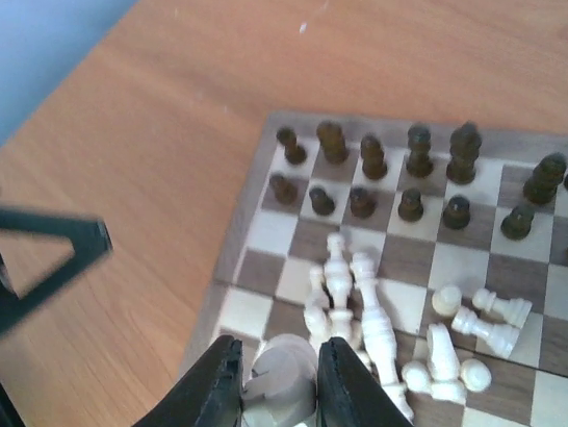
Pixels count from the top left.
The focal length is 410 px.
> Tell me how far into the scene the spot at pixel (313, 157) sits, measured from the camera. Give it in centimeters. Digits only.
30.2
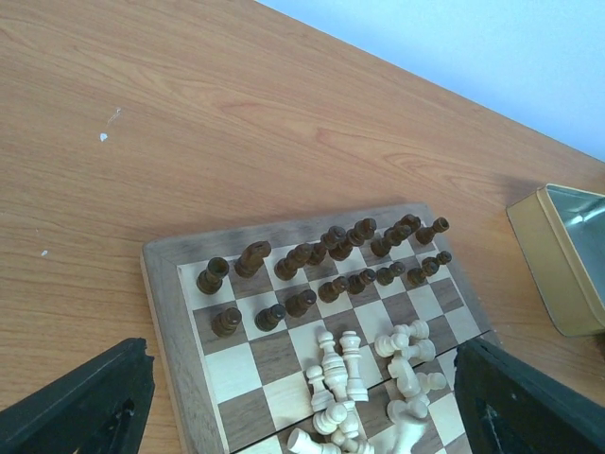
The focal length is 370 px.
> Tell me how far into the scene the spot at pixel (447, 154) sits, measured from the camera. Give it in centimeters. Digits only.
50.2
